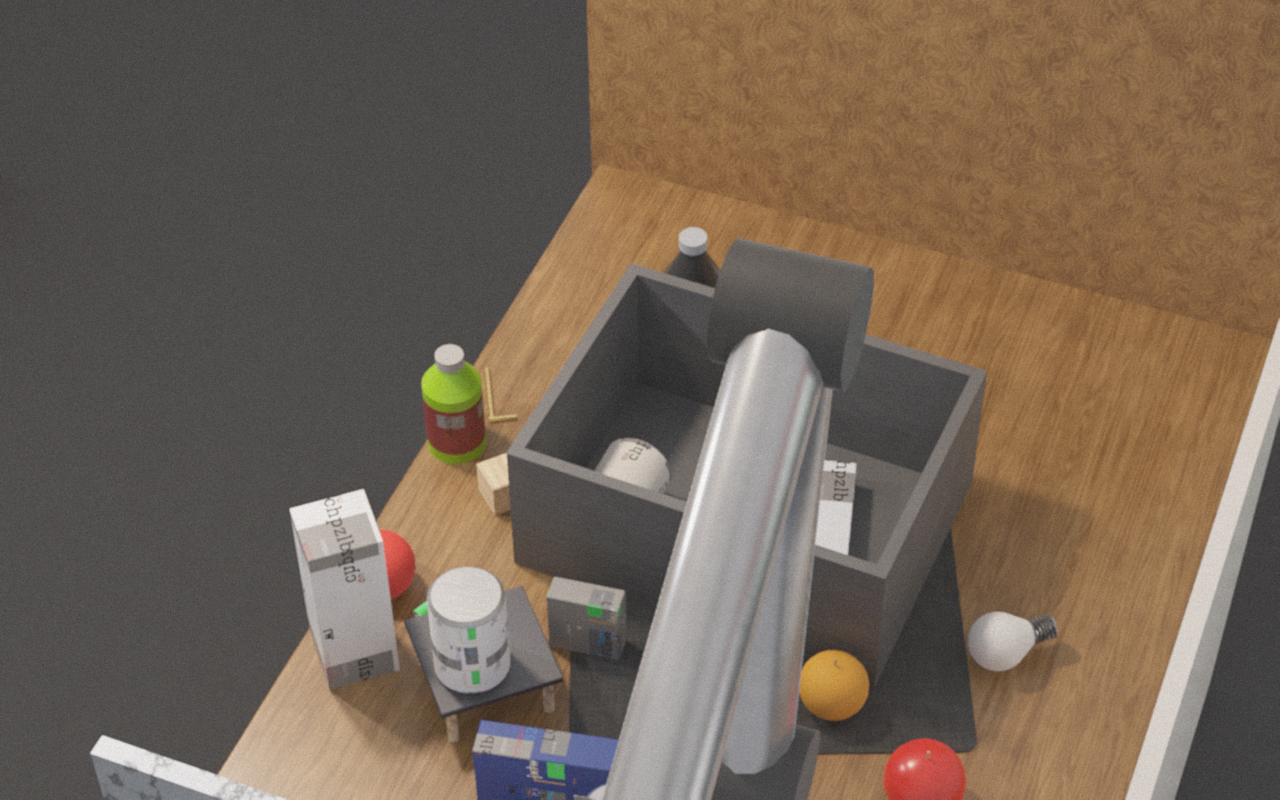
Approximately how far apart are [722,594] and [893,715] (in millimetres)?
679

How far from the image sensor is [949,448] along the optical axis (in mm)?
2454

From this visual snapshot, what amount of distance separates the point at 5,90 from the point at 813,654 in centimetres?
222.3

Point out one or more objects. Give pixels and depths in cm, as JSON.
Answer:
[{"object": "bulb", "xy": [1007, 638], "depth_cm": 243.8}, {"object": "bottle", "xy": [454, 408], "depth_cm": 261.3}]

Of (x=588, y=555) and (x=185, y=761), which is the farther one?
(x=185, y=761)

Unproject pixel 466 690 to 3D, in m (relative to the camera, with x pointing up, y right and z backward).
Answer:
(-0.280, -0.167, -2.381)

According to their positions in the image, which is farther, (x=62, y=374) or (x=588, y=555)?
(x=62, y=374)

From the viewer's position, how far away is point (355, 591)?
2376mm

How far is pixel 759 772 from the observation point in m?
2.196

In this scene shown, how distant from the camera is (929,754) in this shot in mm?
2313

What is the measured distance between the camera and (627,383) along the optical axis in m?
2.712

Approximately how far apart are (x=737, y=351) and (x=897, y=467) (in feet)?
2.618

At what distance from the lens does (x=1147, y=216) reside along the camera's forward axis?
274.4cm

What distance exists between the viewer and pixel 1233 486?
7.929ft

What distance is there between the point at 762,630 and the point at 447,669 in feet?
1.329

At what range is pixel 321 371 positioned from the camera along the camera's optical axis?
145.03 inches

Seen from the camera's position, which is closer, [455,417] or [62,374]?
[455,417]

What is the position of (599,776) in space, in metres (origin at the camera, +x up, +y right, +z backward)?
(-0.350, -0.038, -2.294)
